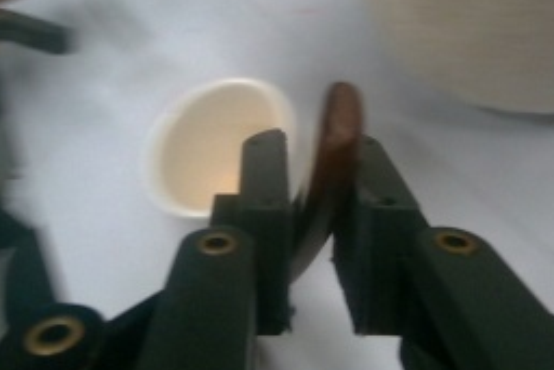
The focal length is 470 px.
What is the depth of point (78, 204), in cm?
29.5
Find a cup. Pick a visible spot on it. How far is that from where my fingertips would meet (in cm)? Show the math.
Where the fingertips would meet: pixel (302, 169), depth ≈ 11.2 cm
Cup: pixel (213, 143), depth ≈ 21.9 cm
Ahead = object depth − fingertip depth = 21.9 − 11.2 = 10.7 cm
Right of the fingertips ≈ -3.3 cm
Down from the fingertips ≈ -0.6 cm
Total distance = √(ahead² + right² + down²) = √(10.7² + (-3.3)² + (-0.6)²) = 11.2 cm
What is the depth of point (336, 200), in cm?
8.8
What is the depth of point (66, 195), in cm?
30.4
